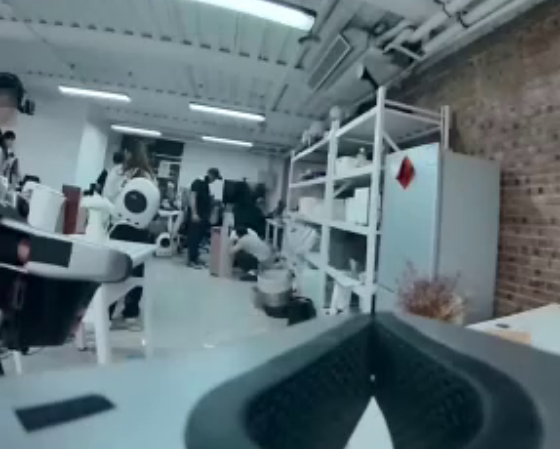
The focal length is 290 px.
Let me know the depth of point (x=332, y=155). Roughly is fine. It's about 2.7 meters away.
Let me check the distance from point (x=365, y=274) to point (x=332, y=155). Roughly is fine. About 1.3 meters, straight-line.
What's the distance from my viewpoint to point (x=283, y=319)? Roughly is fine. I'd say 3.1 meters.
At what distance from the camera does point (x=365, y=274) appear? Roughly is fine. The camera is 1.9 meters from point (x=365, y=274).
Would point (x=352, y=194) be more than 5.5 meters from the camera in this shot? No
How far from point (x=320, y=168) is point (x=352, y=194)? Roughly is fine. ~1.7 meters
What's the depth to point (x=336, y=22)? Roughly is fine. It's about 2.4 meters away.
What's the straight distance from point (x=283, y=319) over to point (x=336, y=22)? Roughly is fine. Roughly 3.0 meters in a straight line.
